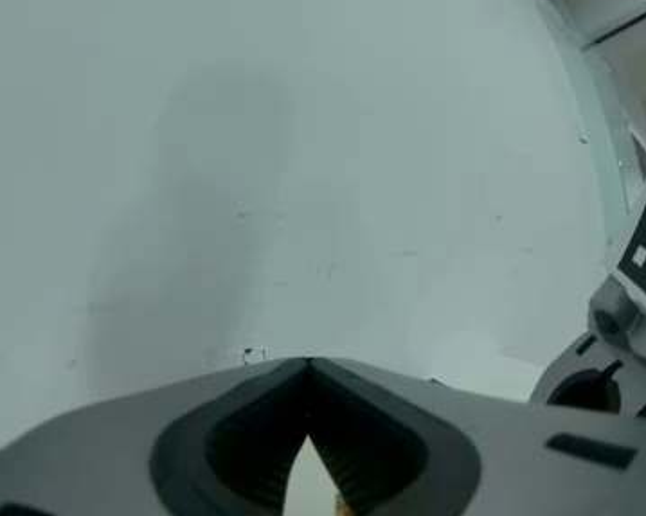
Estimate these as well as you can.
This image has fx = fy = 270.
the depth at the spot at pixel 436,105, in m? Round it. 0.46 m.
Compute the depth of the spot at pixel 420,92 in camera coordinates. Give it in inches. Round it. 18 in.
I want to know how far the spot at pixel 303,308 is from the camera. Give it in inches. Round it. 15 in.
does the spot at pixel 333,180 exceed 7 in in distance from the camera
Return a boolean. True
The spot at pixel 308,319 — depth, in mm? 386 mm.
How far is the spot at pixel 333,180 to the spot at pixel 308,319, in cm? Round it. 20 cm.
